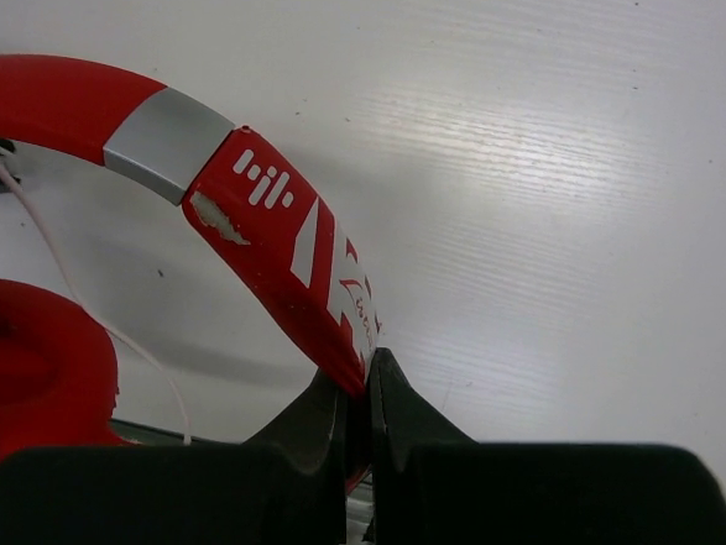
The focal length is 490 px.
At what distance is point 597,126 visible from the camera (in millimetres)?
280

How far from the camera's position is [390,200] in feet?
0.99

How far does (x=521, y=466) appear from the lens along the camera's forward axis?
3.2 centimetres

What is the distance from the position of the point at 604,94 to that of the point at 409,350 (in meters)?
0.19

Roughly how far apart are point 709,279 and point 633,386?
8.1 centimetres

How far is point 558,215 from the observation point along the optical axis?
0.960ft

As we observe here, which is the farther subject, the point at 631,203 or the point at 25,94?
the point at 631,203

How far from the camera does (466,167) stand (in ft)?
0.96

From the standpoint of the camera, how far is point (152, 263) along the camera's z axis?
0.33m

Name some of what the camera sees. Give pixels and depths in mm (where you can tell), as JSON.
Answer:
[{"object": "red headband", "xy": [278, 223], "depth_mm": 90}, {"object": "thin white cable", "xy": [150, 365]}]

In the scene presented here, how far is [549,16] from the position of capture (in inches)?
10.62

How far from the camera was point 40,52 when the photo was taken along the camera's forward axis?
0.993ft

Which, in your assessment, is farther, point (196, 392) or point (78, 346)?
point (196, 392)

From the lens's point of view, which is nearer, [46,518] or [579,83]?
[46,518]

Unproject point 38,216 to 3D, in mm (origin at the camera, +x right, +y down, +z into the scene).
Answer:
(-217, -37, 325)

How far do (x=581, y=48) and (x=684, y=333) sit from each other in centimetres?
18.5

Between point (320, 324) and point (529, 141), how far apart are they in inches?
9.20

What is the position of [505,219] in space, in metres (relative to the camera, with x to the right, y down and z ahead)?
(0.087, -0.032, 0.297)
